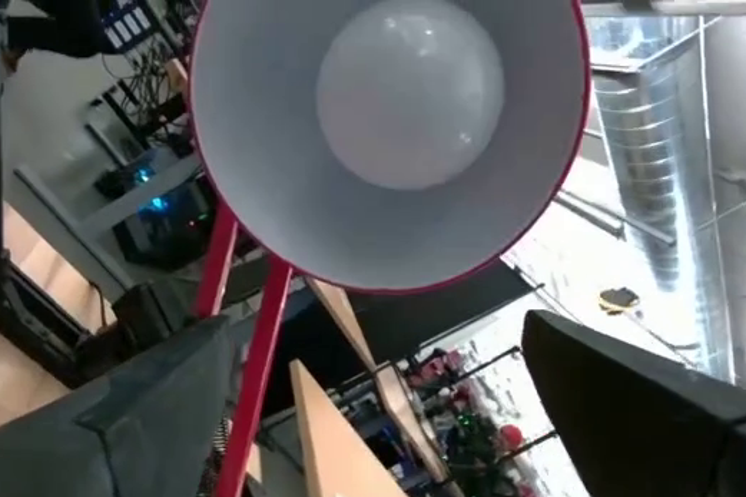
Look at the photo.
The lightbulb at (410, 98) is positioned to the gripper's right.
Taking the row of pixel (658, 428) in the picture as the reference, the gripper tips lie above it.
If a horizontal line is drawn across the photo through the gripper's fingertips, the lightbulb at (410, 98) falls above it.
